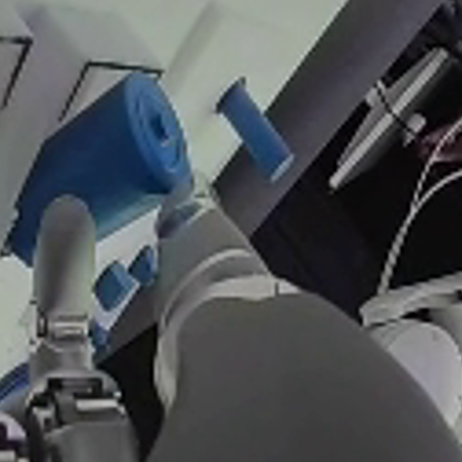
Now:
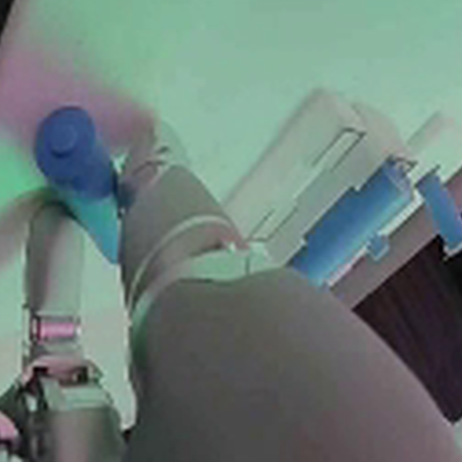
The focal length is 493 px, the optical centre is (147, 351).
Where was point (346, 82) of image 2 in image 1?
out of view
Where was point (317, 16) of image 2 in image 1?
out of view
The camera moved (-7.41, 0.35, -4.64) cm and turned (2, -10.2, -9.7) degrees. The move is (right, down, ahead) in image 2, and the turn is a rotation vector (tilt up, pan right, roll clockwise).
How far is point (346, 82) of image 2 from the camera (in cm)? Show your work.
Match in image 1: out of view, so can't triangulate
Depth ≈ 14.8 cm
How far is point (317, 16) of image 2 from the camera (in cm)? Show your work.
Match in image 1: out of view, so can't triangulate
Depth ≈ 11.4 cm
